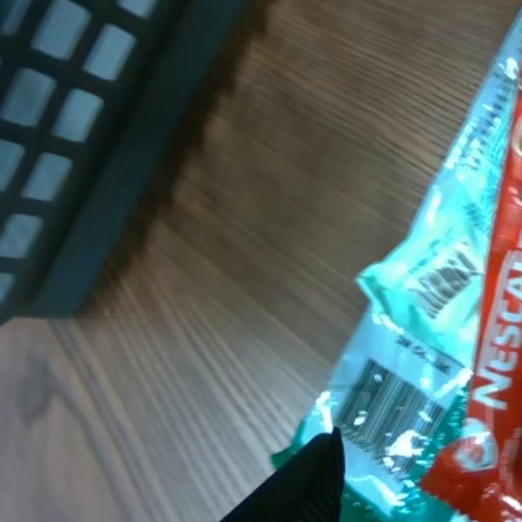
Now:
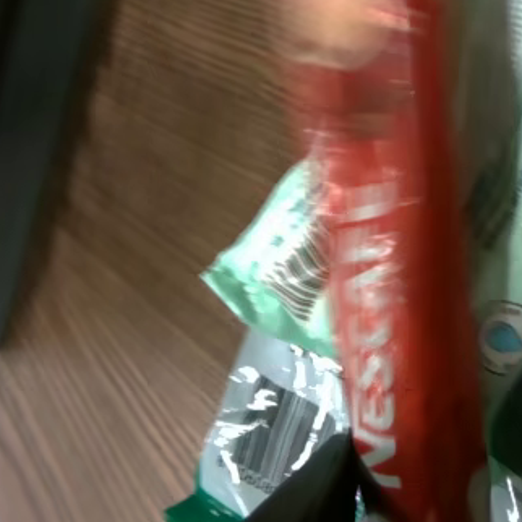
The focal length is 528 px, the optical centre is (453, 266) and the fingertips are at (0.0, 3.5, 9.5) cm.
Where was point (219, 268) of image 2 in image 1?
[367, 275]
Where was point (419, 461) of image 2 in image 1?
out of view
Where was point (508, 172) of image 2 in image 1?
out of view
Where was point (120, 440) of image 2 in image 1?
[203, 404]
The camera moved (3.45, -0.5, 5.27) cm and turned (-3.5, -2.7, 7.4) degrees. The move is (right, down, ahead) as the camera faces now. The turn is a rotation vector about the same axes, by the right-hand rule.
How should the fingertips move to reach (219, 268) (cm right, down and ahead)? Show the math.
Same point in image 1: (367, 275)
Lens distortion: small
With the camera's turn undone = (367, 275) rotated by (3.5, 2.7, -7.4) degrees = (392, 252)
Parallax in x = 392 − 219 = 173 px
Pixels from centre = 392 − 453 = -61 px
Depth = (focal length × move right − pixels from centre × move ahead) / parallax = (528 × 3.45 − (-61) × 5.27) / 173 = (1821.6 − (-321.47)) / 173 = 2143.07 / 173 = 12.4 cm
Right of the camera = (x − centre x) × depth / focal length = (219 − 453) × 12.4 / 528 = -5.5 cm
Down from the camera = (y − centre y) × depth / focal length = (268 − 266) × 12.4 / 528 = 0.0 cm
Offset = (right, down, depth) − fingertips = (-5.5, 0.0, 12.4) − (0.0, 3.5, 9.5) = (-5.5, -3.5, 2.9) cm
Between the fingers? no
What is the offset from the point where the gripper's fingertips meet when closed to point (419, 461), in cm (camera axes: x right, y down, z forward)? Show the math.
Same point in image 1: out of view, so can't triangulate
Depth by eye ≈ 7.6 cm
Right of the camera = (x − centre x) × depth / focal length = (419 − 453) × 7.6 / 528 = -0.5 cm
Down from the camera = (y − centre y) × depth / focal length = (461 − 266) × 7.6 / 528 = 2.8 cm
Offset = (right, down, depth) − fingertips = (-0.5, 2.8, 7.6) − (0.0, 3.5, 9.5) = (-0.5, -0.7, -1.9) cm
Between the fingers? maybe
